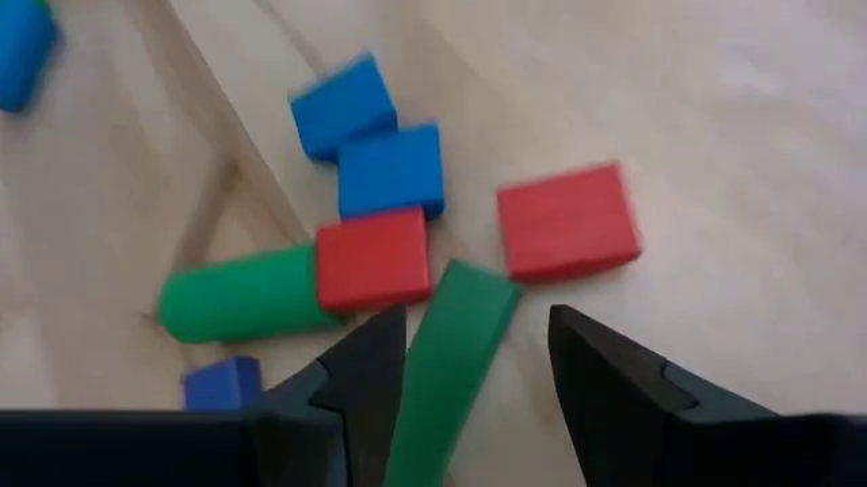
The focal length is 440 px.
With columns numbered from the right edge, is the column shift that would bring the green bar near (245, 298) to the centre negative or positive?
negative
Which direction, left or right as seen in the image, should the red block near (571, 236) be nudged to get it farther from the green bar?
right
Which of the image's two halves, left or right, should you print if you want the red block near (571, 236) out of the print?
left
